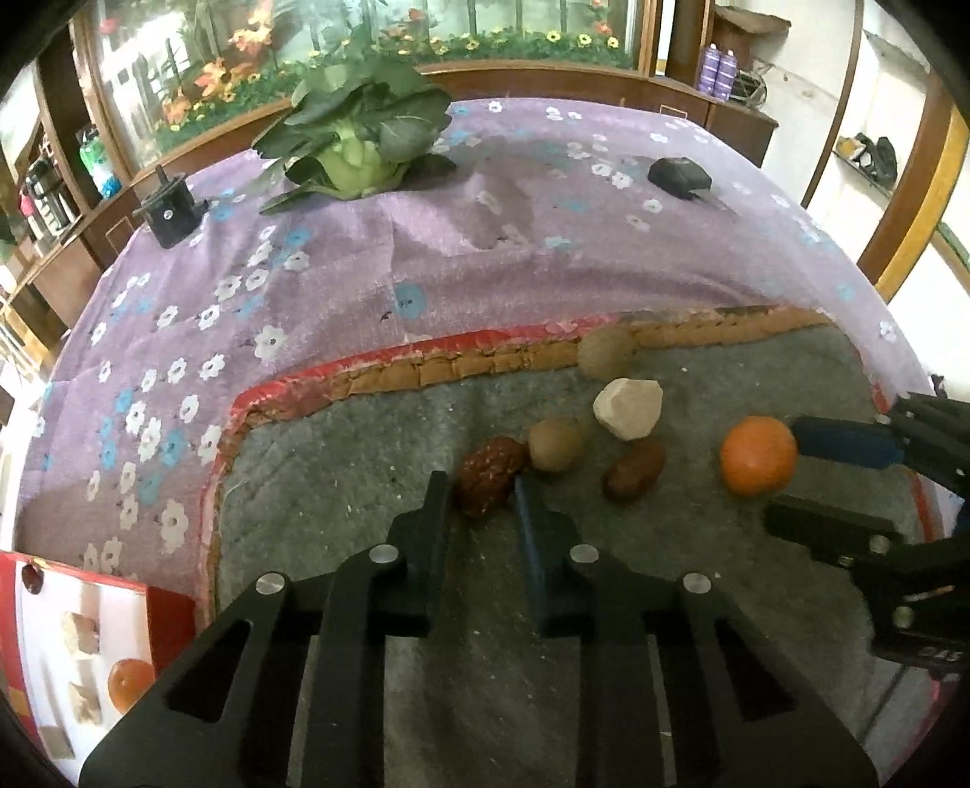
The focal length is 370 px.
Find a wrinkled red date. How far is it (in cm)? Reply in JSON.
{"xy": [490, 473], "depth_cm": 12.4}
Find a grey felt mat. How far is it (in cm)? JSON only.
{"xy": [328, 495], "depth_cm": 13.2}
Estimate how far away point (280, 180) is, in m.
0.30
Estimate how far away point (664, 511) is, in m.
0.13
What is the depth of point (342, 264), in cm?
21.3
